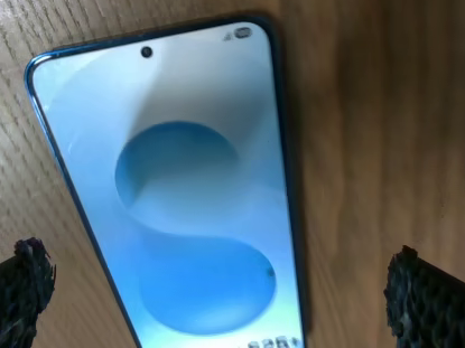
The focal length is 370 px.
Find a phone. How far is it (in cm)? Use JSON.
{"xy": [159, 101], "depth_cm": 11.4}
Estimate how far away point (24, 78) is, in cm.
11.2
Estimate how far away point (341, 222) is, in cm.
15.1
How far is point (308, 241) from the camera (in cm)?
15.4
